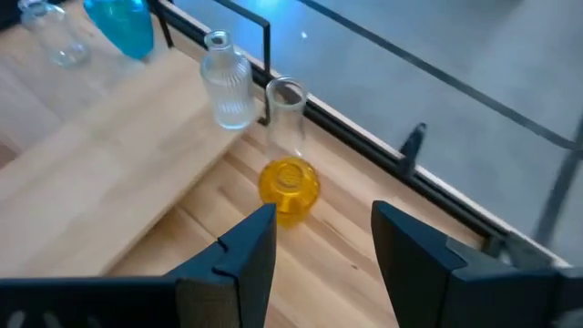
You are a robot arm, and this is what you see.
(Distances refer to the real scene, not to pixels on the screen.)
Pixel (402, 117) lies at a distance from pixel (92, 35) of about 140.7 cm.
In this photo, of pixel (92, 35) and pixel (402, 117), the one closer to the camera is pixel (92, 35).
Pixel (444, 128) lies at roughly 156.7 cm from the camera.
The depth of pixel (244, 285) is 6.3 cm.
